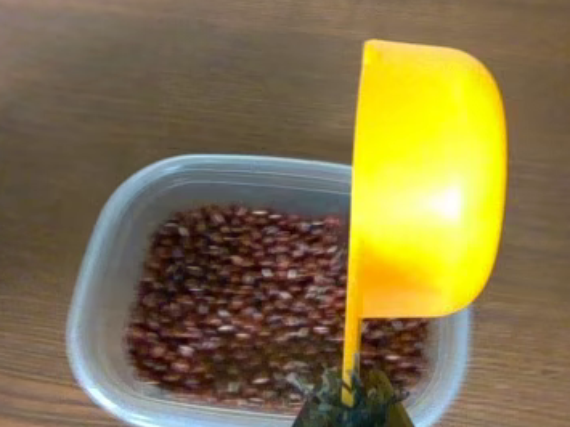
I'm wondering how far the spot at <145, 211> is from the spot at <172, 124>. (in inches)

4.4

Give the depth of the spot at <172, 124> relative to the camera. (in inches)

13.5

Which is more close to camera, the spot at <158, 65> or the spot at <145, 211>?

spot at <145, 211>

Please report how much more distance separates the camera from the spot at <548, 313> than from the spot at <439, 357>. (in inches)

2.9

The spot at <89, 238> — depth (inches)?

12.4

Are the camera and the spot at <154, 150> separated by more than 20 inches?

no

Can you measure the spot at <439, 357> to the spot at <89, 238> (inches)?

8.3

